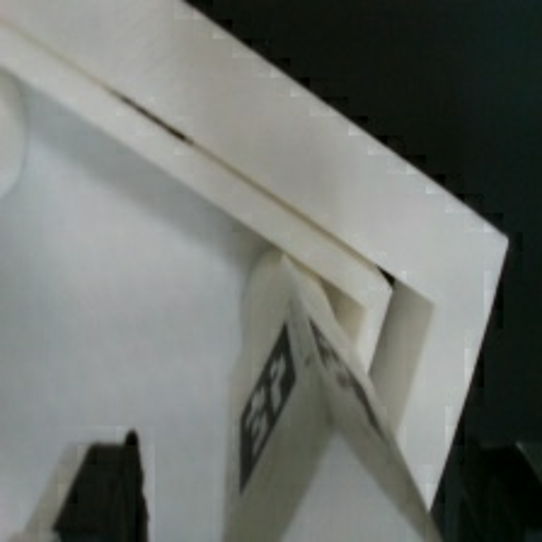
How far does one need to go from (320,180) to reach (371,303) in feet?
0.097

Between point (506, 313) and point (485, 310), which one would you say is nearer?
point (485, 310)

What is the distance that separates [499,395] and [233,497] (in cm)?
13.8

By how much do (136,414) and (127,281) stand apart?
3.2 centimetres

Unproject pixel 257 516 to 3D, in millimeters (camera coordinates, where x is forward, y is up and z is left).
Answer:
(74, -27, 3)

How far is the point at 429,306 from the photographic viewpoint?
0.133 meters

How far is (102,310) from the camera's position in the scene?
0.148 metres

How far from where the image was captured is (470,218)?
0.418 ft

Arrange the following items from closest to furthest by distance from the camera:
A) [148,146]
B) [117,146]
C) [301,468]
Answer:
1. [301,468]
2. [148,146]
3. [117,146]

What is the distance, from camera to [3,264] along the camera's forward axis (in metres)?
0.141

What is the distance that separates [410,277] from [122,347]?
10.9 centimetres

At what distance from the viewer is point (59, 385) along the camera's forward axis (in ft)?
0.495

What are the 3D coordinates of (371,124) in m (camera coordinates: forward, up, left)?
(0.148, 0.031, -0.037)

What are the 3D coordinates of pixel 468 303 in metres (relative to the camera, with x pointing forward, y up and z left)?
(0.131, -0.007, -0.066)

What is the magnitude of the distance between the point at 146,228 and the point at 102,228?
0.62 inches

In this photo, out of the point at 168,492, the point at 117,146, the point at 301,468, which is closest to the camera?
the point at 301,468

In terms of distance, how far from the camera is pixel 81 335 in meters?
0.149

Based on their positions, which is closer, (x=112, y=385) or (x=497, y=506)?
(x=497, y=506)

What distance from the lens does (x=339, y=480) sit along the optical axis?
0.062 metres

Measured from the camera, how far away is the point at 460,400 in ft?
0.448

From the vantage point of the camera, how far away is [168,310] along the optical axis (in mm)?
151

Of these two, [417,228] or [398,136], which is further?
[398,136]

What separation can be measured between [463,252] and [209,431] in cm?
10.5
